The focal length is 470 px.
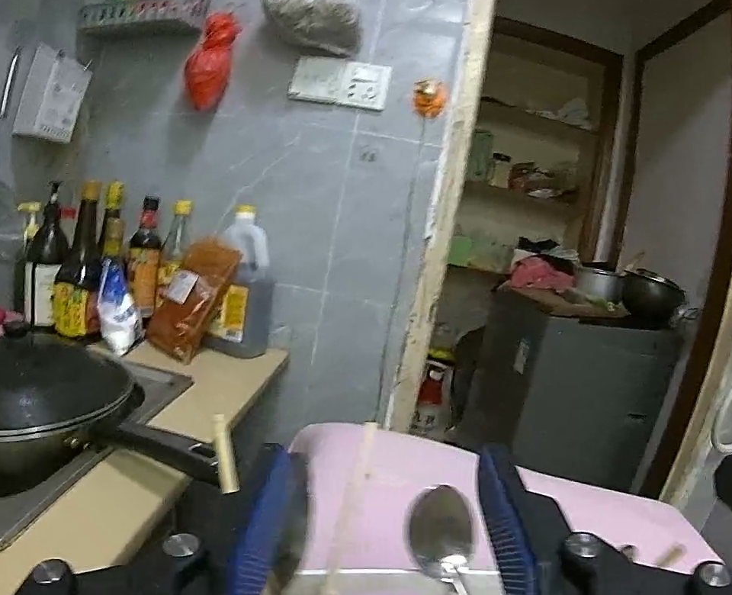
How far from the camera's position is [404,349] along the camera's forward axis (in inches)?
33.77

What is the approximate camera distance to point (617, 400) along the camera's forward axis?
121.0 centimetres

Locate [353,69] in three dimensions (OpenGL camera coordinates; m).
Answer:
(-0.025, 0.411, -0.772)

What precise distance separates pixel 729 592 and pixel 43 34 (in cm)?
100.7

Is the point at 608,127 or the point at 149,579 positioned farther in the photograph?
the point at 608,127

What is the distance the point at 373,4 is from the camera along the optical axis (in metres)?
0.755

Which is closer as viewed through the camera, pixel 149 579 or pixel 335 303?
pixel 149 579

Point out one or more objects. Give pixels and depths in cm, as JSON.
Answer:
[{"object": "pink table", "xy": [605, 508], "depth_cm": 45.5}, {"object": "metal spoon", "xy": [443, 535], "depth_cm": 17.9}, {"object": "grey cabinet", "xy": [576, 386], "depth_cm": 120.0}, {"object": "black wok", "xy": [26, 400], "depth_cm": 38.4}]

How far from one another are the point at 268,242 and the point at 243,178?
0.417 feet

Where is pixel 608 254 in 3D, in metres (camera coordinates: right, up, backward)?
(1.075, 0.209, -1.884)

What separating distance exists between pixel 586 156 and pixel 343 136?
5.393 ft

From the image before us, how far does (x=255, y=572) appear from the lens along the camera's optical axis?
0.077 m

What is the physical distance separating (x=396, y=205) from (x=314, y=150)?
176 mm

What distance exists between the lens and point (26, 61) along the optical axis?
585mm

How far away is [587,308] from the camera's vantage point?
4.105ft

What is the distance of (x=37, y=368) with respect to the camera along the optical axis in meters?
0.430

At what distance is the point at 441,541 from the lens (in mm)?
178

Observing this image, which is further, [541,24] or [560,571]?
[541,24]
